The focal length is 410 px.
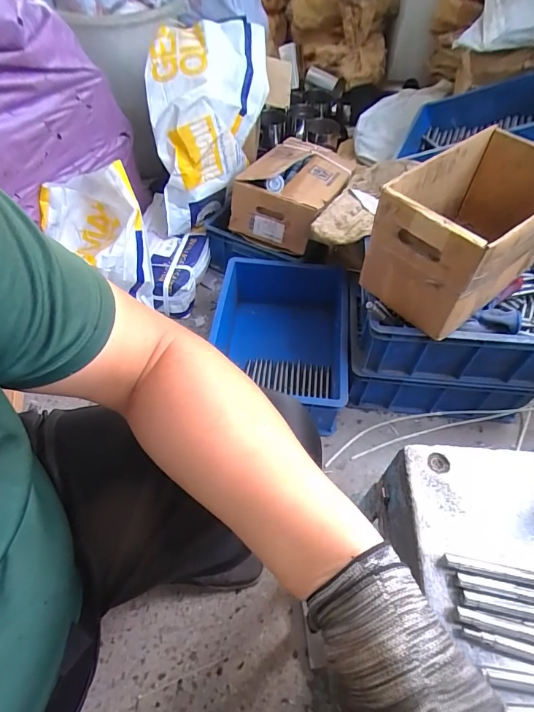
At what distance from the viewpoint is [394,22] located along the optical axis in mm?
1450

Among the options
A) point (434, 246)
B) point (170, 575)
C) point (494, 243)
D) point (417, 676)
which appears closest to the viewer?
point (417, 676)

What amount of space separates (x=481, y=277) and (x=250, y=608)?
65.6 cm

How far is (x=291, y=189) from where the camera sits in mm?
975

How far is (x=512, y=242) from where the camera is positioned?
0.559 meters

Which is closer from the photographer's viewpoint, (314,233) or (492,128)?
(492,128)

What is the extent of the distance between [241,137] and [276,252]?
308mm

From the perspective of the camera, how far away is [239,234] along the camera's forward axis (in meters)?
1.043

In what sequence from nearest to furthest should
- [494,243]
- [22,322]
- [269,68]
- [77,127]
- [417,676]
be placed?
[417,676] < [22,322] < [494,243] < [77,127] < [269,68]

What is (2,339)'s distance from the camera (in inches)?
9.81

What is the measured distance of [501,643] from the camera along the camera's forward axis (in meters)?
0.316

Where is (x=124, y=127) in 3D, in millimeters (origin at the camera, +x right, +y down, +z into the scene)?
(-350, -562, 1005)

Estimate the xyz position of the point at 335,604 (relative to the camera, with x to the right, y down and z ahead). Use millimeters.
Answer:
(41, 148, 244)

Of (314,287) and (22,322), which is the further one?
(314,287)

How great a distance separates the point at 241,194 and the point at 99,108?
35.8 centimetres

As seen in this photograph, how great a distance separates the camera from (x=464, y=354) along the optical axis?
0.751 m

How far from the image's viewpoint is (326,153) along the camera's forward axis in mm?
1122

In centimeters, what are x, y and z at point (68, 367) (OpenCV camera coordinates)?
(-14.0, 0.8, 28.9)

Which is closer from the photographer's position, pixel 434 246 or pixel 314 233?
pixel 434 246

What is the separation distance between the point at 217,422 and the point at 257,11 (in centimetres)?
145.5

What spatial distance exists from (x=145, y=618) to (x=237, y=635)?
0.523 ft

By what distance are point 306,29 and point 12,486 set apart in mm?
1882

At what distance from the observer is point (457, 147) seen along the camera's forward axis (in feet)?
2.251
